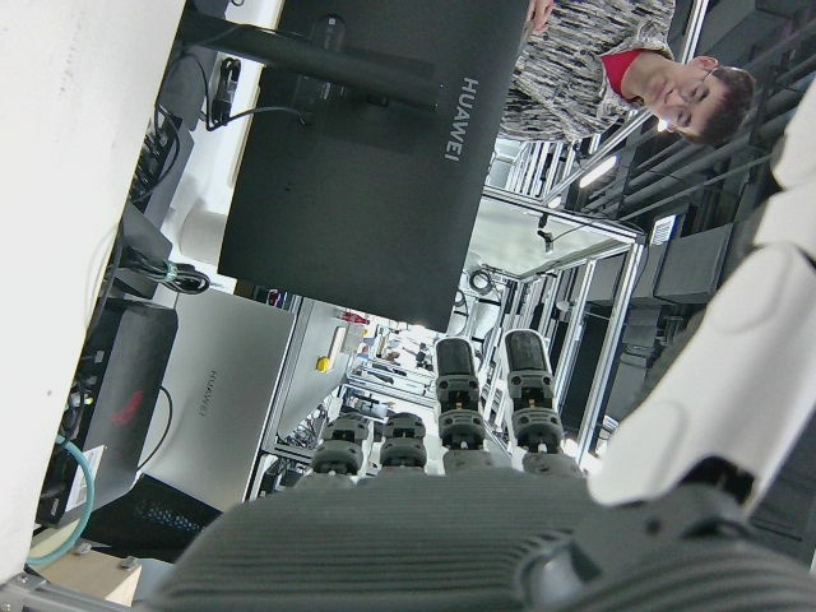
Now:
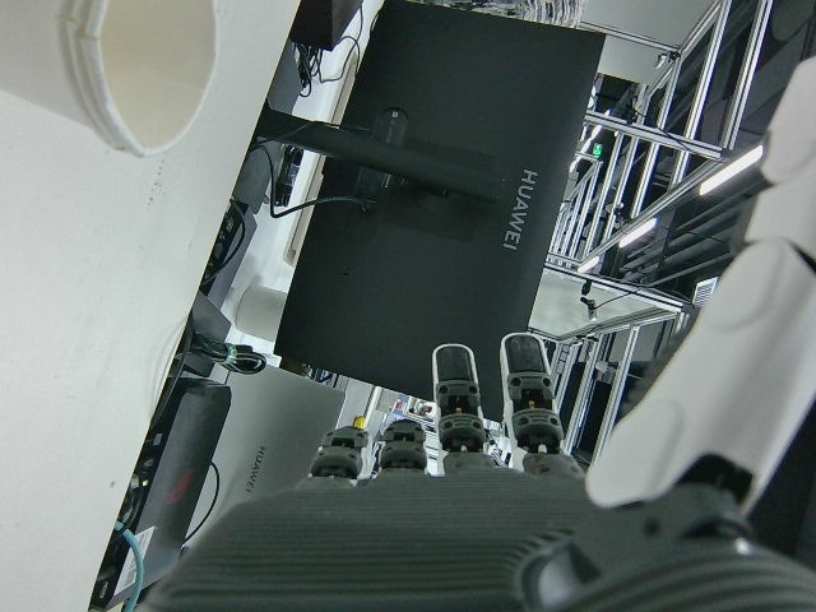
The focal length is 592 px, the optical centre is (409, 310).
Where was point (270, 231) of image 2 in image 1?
[210, 151]
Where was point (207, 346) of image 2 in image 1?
[145, 262]
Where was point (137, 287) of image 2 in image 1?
[55, 185]
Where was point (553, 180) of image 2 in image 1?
[493, 86]
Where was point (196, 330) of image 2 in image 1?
[133, 246]
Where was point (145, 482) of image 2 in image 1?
[89, 400]
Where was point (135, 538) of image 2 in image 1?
[84, 456]
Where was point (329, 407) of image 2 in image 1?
[278, 328]
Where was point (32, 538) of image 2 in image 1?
out of view
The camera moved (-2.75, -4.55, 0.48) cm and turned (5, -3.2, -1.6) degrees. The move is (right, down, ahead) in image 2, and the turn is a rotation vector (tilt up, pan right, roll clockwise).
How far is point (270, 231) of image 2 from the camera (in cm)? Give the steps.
Same point in image 1: (210, 151)
Lens distortion: small
Without the rotation = (210, 151) rotated by (-5, 3.2, 1.6) degrees = (253, 203)
Parallax in y = 203 - 231 = -28 px
Pixels from centre = 203 - 310 = -107 px
Depth = (focal length × move down - pixels from centre × move ahead) / parallax = (592 × (-4.55) - (-107) × 0.48) / (-28) = (-2693.6 - (-51.36)) / (-28) = -2642.24 / (-28) = 94.4 cm
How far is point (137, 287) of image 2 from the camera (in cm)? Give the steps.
Same point in image 1: (55, 185)
Lens distortion: small
Without the rotation = (55, 185) rotated by (-5, 3.2, 1.6) degrees = (106, 232)
Parallax in y = 232 - 287 = -55 px
Pixels from centre = 232 - 310 = -78 px
Depth = (focal length × move down - pixels from centre × move ahead) / parallax = (592 × (-4.55) - (-78) × 0.48) / (-55) = (-2693.6 - (-37.44)) / (-55) = -2656.16 / (-55) = 48.3 cm
